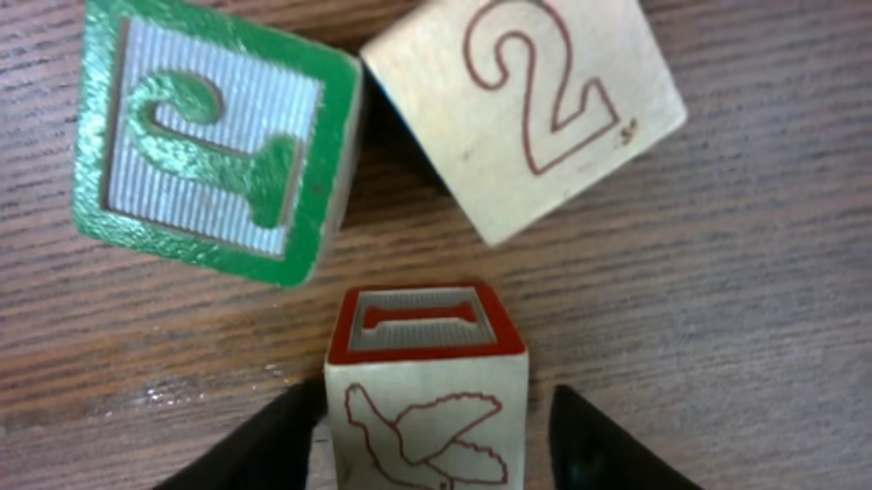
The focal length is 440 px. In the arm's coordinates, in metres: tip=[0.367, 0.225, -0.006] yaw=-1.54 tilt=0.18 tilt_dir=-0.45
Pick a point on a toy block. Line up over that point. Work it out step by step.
Toy block: at (450, 407)
Where the gripper would land: (430, 405)
Error right in the image: about 0.001 m
Error up in the image: about 0.015 m
Image right, in the arm's axes = (cos(yaw), sin(yaw)) = (cos(-1.54), sin(-1.54)) = (0.031, -1.000)
Image up, in the arm's axes = (-sin(yaw), cos(yaw)) = (1.000, 0.031)
Move = error right * image right + error up * image up = 0.001 * (0.031, -1.000) + 0.015 * (1.000, 0.031) = (0.015, -0.001) m
New position = tip + move = (0.367, 0.225) + (0.015, -0.001) = (0.382, 0.224) m
Distance to move = sqrt(0.015^2 + (-0.001)^2) = 0.015 m
Lined up to begin with (within 0.02 m)? 0.015 < 0.02, so yes
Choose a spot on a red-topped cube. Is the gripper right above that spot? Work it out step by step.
Red-topped cube: at (425, 327)
Where the gripper would land: (430, 405)
Error right in the image: about -0.001 m
Error up in the image: about 0.025 m
Image right, in the arm's axes = (cos(yaw), sin(yaw)) = (cos(-1.54), sin(-1.54)) = (0.031, -1.000)
Image up, in the arm's axes = (-sin(yaw), cos(yaw)) = (1.000, 0.031)
Move = error right * image right + error up * image up = -0.001 * (0.031, -1.000) + 0.025 * (1.000, 0.031) = (0.025, 0.002) m
New position = tip + move = (0.367, 0.225) + (0.025, 0.002) = (0.392, 0.227) m
Distance to move = sqrt(0.025^2 + 0.002^2) = 0.025 m
Lined up (within 0.02 m)? 0.025 >= 0.02, so no
